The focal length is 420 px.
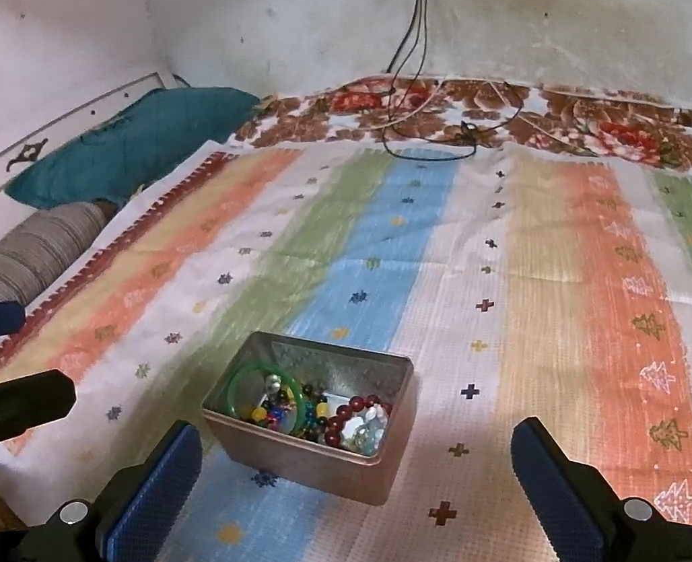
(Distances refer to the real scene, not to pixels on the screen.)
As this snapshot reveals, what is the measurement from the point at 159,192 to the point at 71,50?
26.25 inches

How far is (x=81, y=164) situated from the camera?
81.4 cm

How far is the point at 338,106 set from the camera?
104.3 centimetres

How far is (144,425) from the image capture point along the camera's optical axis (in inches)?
13.61

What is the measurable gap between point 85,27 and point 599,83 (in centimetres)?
148.0

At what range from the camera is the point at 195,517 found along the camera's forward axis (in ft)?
0.870

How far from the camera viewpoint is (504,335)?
0.377 m

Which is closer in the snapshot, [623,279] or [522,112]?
[623,279]

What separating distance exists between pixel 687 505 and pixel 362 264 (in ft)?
1.439

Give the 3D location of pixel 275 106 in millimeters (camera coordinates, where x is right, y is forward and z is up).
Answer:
(-205, 1112, 507)

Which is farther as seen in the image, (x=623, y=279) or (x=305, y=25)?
(x=305, y=25)

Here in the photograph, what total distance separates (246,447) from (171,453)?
0.215 m

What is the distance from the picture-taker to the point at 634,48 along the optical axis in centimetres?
72.2

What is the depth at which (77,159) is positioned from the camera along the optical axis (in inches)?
32.54

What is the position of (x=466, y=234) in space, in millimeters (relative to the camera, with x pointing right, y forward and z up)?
(157, 526, 62)

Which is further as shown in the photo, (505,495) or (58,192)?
(58,192)

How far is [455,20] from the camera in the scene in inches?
34.59

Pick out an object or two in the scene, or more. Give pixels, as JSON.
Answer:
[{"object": "dark red bead bracelet", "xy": [358, 412]}, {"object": "green bangle", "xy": [264, 392]}]
